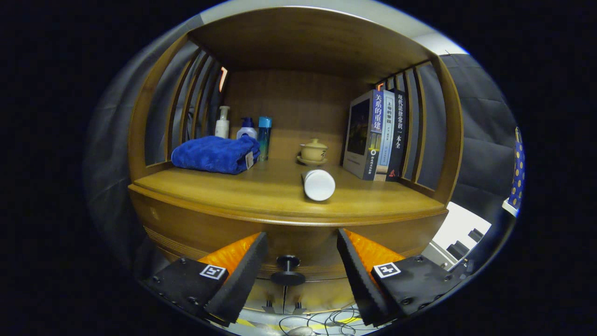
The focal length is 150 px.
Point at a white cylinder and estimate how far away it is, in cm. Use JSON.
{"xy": [318, 181], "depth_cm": 18.5}
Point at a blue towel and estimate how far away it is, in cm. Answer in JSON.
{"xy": [210, 153], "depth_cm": 25.8}
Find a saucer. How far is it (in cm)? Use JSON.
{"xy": [308, 162], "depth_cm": 45.8}
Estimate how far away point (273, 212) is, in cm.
15.5
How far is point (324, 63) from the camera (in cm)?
36.7
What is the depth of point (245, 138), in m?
0.365
